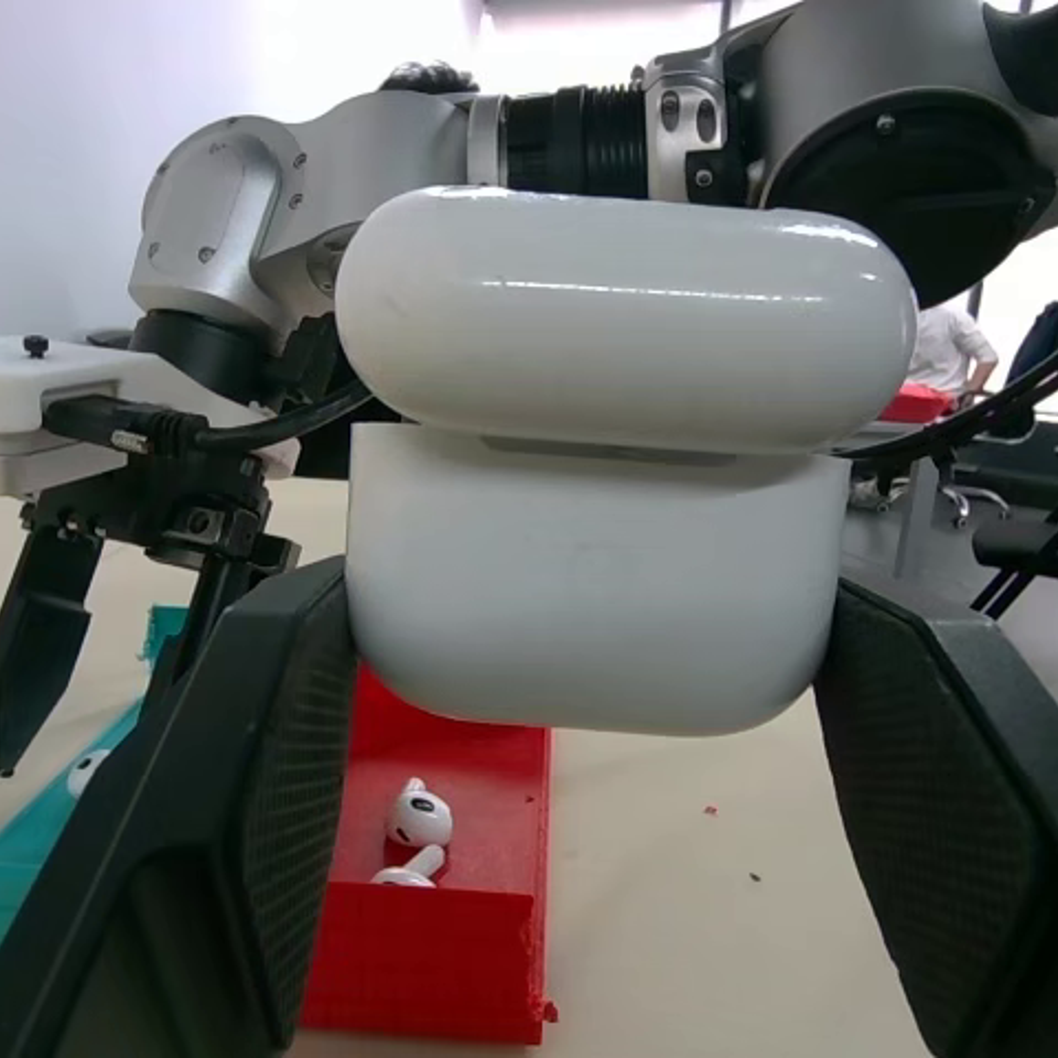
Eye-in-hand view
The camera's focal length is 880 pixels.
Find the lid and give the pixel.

(622,318)

